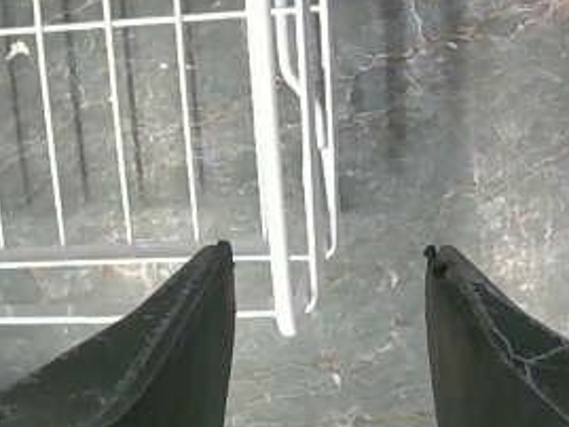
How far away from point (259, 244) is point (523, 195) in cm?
11.3

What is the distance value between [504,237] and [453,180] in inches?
1.26

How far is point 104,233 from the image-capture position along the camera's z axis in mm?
371

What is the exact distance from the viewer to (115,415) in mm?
78

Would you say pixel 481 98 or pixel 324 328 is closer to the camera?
pixel 481 98

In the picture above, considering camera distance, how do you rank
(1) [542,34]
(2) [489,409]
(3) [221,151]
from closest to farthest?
1. (2) [489,409]
2. (1) [542,34]
3. (3) [221,151]

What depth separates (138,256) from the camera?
36.0 centimetres

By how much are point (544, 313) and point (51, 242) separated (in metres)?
0.22

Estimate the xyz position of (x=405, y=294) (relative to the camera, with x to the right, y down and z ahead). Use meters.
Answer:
(0.052, 0.035, 0.352)

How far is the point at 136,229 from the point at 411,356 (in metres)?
0.13

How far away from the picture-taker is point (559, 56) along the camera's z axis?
0.32 m

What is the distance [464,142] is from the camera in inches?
13.12

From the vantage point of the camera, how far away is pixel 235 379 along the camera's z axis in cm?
37.5

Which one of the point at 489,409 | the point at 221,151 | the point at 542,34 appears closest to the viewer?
the point at 489,409

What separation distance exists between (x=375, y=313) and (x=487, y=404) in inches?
10.48

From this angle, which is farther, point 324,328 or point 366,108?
point 324,328

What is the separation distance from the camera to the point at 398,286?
35.2 cm

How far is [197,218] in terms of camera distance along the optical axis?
14.18 inches

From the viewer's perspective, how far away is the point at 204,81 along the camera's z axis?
34.7 centimetres

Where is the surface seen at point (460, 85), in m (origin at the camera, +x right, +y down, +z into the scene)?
(0.071, -0.052, 0.328)

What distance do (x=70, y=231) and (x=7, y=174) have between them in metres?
0.04

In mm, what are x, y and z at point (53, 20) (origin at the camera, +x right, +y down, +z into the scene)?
(-97, -82, 353)
